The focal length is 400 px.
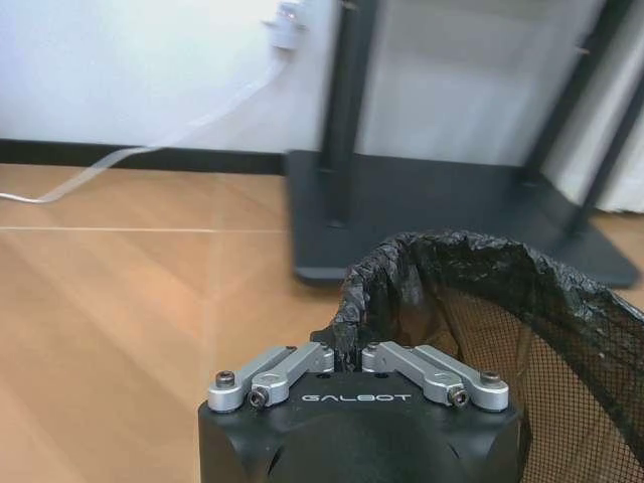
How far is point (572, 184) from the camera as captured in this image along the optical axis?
1004 mm

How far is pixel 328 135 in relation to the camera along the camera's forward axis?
0.846 metres

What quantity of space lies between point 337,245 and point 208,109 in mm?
458

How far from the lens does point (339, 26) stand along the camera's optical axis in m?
0.712

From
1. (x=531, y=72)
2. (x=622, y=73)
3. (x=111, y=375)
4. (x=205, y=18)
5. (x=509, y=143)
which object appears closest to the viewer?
(x=111, y=375)

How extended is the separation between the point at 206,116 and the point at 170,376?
593mm

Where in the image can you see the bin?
[473, 301]

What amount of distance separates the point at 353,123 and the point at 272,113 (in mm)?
336

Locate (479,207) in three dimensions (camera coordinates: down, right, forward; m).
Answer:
(-0.089, 0.346, 0.884)

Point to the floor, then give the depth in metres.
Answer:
[121,312], 0.640 metres

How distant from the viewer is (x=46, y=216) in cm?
78.2

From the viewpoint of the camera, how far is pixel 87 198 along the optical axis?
0.843 metres

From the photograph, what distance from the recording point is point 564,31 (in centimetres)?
89.8

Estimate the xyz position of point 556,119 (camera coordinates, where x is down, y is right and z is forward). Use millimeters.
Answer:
(-292, 527, 892)

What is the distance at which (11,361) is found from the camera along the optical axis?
55.0 cm

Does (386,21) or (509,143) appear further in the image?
(509,143)

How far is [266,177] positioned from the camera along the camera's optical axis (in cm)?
101.1

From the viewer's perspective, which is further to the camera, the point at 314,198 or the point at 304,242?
the point at 314,198

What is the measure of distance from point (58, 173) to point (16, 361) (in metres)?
0.504
